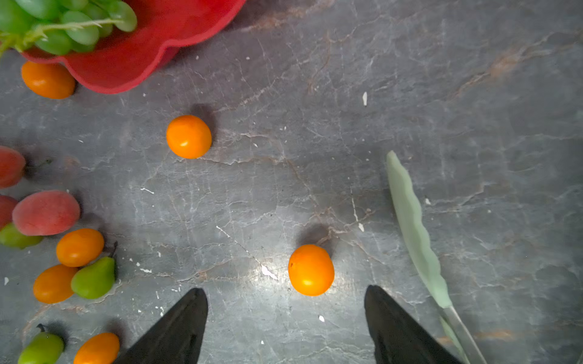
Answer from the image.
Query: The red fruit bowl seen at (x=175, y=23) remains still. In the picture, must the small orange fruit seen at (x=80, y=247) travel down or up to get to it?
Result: Up
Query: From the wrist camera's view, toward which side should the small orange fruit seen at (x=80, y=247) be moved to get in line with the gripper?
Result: Right
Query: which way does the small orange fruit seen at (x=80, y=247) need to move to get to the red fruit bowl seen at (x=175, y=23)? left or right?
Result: Right
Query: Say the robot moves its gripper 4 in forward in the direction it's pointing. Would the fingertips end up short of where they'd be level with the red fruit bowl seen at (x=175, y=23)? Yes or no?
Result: Yes
